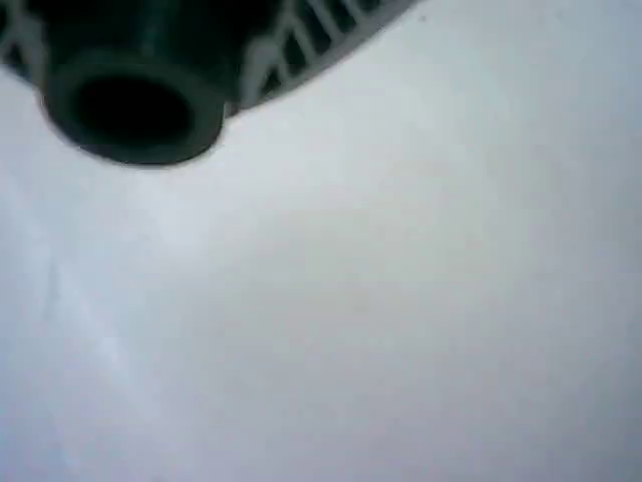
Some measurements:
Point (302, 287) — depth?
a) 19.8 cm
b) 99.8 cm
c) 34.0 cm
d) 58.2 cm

a

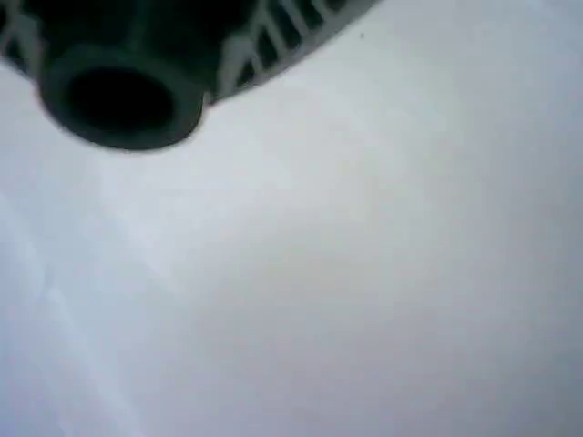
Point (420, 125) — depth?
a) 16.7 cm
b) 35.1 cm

a

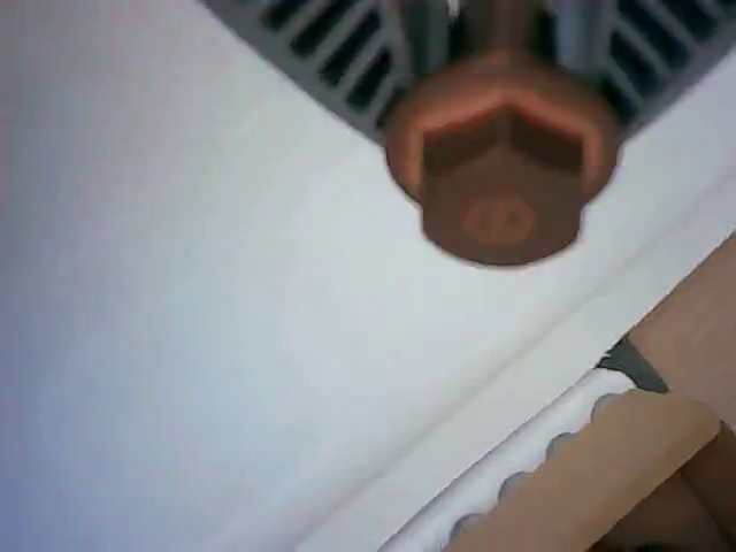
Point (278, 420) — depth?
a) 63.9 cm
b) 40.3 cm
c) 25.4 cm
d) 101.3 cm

c

